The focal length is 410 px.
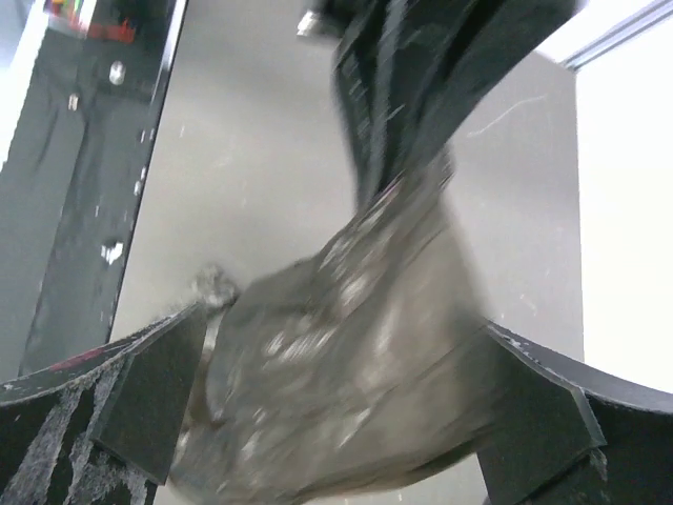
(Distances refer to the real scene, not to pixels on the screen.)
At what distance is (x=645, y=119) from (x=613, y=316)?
1.126ft

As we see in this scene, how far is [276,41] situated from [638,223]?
2.100ft

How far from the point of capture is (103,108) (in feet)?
1.338

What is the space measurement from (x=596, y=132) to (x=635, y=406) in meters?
0.880

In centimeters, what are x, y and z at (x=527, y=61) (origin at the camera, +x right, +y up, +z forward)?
(35.1, 35.7, 74.9)

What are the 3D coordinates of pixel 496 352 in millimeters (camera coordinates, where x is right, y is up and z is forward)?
(42, -25, 107)

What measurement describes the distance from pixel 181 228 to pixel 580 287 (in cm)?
65.5

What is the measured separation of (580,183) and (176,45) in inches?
28.06

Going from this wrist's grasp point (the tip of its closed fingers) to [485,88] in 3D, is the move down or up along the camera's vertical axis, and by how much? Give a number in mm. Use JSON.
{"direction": "up", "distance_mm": 77}

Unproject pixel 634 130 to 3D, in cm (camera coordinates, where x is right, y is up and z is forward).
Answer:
(52.3, 21.9, 71.4)

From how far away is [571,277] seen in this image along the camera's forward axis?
0.702 m

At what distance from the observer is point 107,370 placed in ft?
0.282

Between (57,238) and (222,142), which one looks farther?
(222,142)

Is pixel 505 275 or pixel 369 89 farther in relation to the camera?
pixel 505 275

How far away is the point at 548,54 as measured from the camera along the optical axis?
2.586ft

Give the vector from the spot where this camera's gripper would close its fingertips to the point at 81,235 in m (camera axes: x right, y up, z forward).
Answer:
(-0.235, 0.040, 0.234)

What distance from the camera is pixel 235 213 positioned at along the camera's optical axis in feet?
1.499

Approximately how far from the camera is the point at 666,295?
2.048 ft

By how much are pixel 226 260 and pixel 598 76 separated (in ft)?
2.636

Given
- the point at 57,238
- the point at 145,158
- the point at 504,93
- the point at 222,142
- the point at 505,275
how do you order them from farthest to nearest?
the point at 504,93, the point at 505,275, the point at 222,142, the point at 145,158, the point at 57,238

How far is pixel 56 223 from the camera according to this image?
1.227 feet

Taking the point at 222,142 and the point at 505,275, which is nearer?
the point at 222,142

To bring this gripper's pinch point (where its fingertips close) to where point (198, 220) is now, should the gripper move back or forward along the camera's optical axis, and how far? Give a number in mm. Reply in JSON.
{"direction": "forward", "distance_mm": 289}

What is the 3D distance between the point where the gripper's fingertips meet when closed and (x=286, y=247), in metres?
0.335

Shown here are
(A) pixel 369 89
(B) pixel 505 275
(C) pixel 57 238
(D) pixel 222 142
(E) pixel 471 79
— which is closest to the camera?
(E) pixel 471 79

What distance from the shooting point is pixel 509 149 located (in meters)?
0.683

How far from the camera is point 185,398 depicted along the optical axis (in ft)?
0.425
